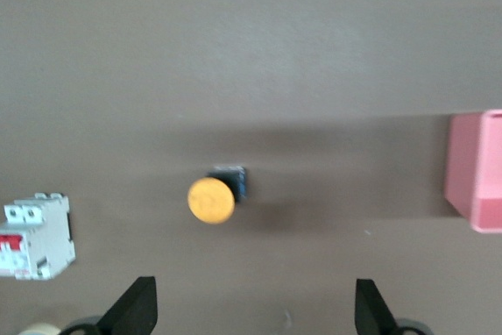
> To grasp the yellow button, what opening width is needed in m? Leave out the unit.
0.039
